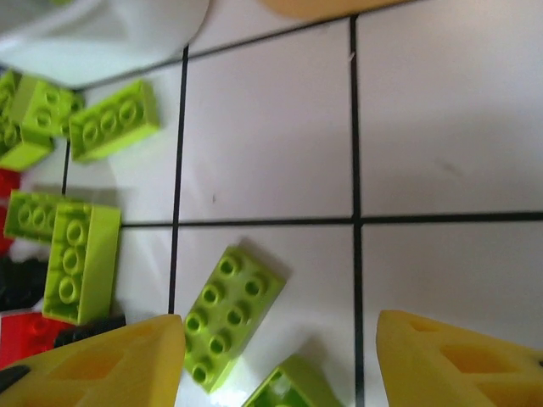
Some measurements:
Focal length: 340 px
> Looking at this photo, is the lime brick at <229, 315> or the point at <185, 253> farther from where the picture was taken?
The point at <185, 253>.
> what is distance of the point at <507, 29> to the camera
Roughly is fine. Say it as you would aloud.
Thirteen centimetres.
> what depth is the point at <302, 144> at
Roughly is fine. Say it as you would aloud.
Sixteen centimetres.
> What is the distance between the camera and the point at <322, 317>? Roughly is fine. Say it as you would aloud.
Fifteen centimetres.
> Work out how far the point at <344, 104> is from the camera's viewpoint. Roughly is fine. Say it as you would aloud.
Sixteen centimetres.
